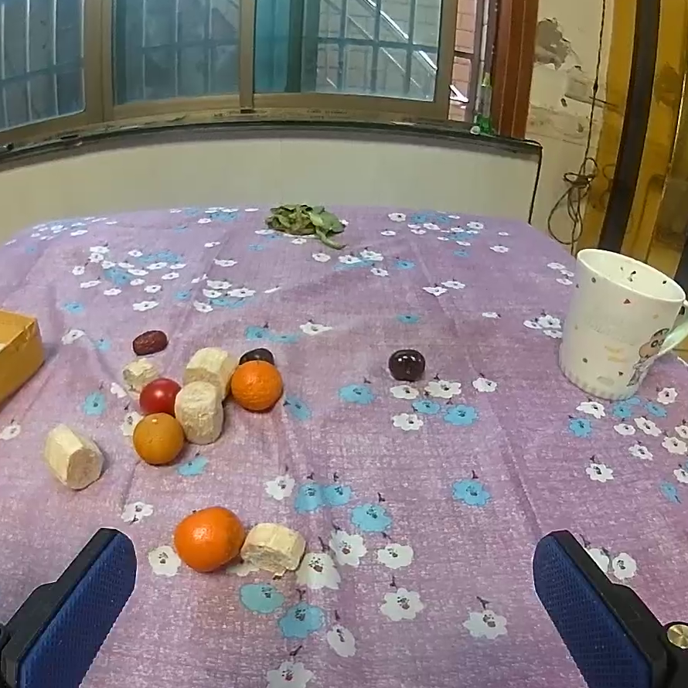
Query: The white mug is bigger than the pale chunk in real life: false or true?
[A] true
[B] false
Result: A
Query: Which side edge of the frame is the white mug closest to: left or right?
[A] left
[B] right
Result: B
Query: Sorting objects by depth in ascending order, with depth measured from the camera, which comes last, the pale chunk or the white mug?
[A] the white mug
[B] the pale chunk
Result: A
Query: Suppose a sound pulse were emitted from the camera. Which would it hit sooner, the white mug or the pale chunk?
[A] the white mug
[B] the pale chunk
Result: B
Query: If this photo were cropped to just its left half, would most of the white mug survive the crop?
[A] yes
[B] no
Result: B
Query: If the white mug were tagged 'large' and the pale chunk tagged 'small', would the tags be wrong?
[A] no
[B] yes
Result: A
